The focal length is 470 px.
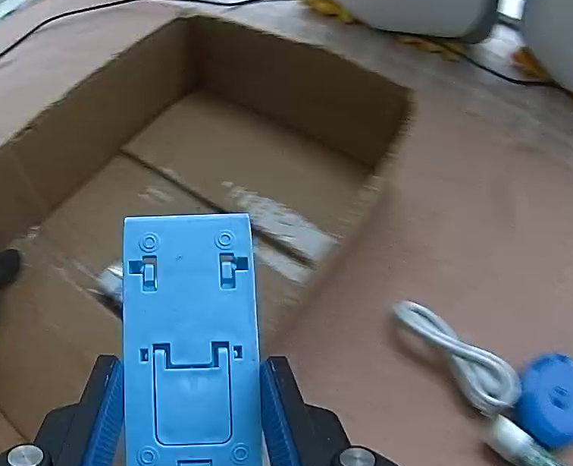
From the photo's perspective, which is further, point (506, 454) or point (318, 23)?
point (318, 23)

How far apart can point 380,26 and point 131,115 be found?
23.2 cm

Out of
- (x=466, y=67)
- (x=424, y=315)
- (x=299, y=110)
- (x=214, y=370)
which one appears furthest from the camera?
(x=466, y=67)

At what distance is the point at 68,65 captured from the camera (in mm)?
354

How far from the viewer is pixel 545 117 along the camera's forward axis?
0.339 meters

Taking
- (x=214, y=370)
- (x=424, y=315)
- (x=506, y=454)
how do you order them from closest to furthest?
(x=214, y=370), (x=506, y=454), (x=424, y=315)

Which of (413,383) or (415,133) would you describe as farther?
(415,133)

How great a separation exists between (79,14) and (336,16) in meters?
0.254

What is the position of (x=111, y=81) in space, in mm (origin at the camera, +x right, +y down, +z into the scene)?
(-102, -92, 257)

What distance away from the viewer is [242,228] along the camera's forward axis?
130 millimetres

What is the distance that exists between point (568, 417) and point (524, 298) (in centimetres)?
7.5

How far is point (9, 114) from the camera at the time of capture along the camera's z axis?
0.319 metres

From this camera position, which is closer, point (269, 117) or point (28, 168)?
point (28, 168)

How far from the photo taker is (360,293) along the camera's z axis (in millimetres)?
244

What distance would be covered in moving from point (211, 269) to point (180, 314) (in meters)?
0.015

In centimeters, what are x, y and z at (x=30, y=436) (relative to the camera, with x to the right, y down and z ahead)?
(-11.9, 9.9, 18.5)

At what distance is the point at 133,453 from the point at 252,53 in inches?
9.61

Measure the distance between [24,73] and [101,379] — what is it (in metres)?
0.358

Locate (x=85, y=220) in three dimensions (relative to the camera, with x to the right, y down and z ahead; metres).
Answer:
(-0.118, -0.008, 0.258)

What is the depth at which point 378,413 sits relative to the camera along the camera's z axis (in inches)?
8.22

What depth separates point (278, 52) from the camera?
0.270m

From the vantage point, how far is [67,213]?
0.260 metres

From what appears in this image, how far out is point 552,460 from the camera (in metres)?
0.181
